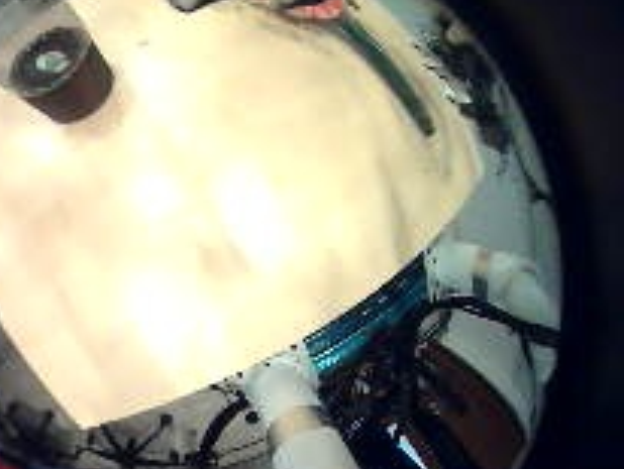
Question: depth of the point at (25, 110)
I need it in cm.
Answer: About 14.1 centimetres.

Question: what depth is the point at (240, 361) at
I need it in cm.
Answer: About 30.4 centimetres.

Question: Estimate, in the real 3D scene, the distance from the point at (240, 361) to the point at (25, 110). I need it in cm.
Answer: About 53.2 centimetres.

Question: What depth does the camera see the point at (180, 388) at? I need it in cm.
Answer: About 25.9 centimetres.

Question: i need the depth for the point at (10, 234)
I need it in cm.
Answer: About 12.4 centimetres.

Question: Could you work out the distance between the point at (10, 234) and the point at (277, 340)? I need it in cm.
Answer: About 45.3 centimetres.

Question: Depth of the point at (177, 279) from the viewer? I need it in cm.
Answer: About 25.6 centimetres.

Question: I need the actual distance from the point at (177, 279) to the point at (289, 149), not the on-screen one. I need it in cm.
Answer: About 23.6 centimetres.

